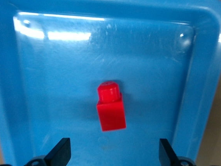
### The red block at [110, 114] — depth, in mm? Answer in JSON.
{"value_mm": 187}

### Hey, is the hand aimed at the red block at [110, 114] to within about 10 millimetres? Answer in JSON.
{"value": false}

